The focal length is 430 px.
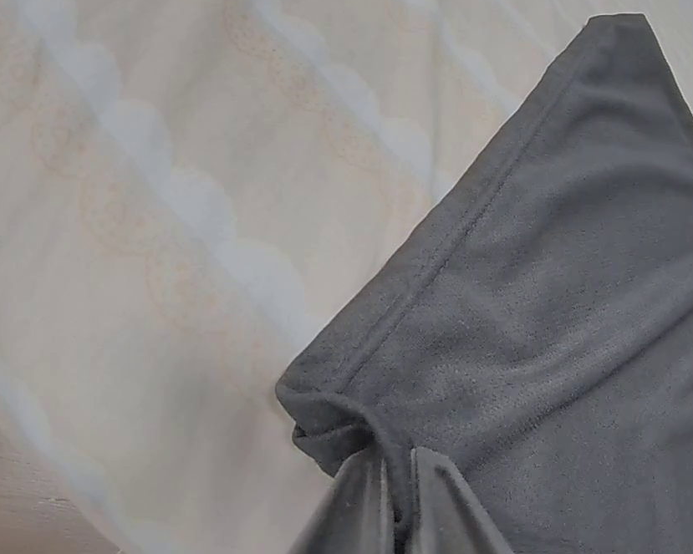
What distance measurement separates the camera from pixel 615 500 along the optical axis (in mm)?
142

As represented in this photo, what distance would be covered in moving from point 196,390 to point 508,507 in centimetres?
10.2

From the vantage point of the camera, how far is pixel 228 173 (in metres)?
0.126

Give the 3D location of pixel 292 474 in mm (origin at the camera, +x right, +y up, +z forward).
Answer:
(-15, -53, 113)

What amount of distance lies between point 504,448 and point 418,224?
81 mm

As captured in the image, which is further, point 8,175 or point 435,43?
point 435,43

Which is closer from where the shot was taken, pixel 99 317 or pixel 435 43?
pixel 99 317

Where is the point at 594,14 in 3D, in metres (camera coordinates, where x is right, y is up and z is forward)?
(0.207, 0.220, 0.289)

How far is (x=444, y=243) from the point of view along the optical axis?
0.144m

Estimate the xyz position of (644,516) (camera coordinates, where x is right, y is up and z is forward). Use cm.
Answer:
(12.1, -10.4, 14.5)

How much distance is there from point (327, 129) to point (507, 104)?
0.101 meters

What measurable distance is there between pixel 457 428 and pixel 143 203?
0.111 meters

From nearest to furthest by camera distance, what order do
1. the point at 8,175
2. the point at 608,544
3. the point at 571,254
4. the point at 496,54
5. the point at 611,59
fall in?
the point at 8,175, the point at 608,544, the point at 571,254, the point at 496,54, the point at 611,59

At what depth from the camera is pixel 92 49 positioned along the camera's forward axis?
11.6cm

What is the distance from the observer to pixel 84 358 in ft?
0.331

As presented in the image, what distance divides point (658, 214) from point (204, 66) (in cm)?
24.2

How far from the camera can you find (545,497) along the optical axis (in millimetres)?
132

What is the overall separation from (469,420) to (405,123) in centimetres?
11.1

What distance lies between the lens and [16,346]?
9.8cm

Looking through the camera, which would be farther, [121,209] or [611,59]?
[611,59]

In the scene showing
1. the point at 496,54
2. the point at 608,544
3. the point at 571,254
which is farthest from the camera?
the point at 496,54

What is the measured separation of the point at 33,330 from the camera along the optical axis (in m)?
0.099

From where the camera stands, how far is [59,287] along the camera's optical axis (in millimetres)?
101
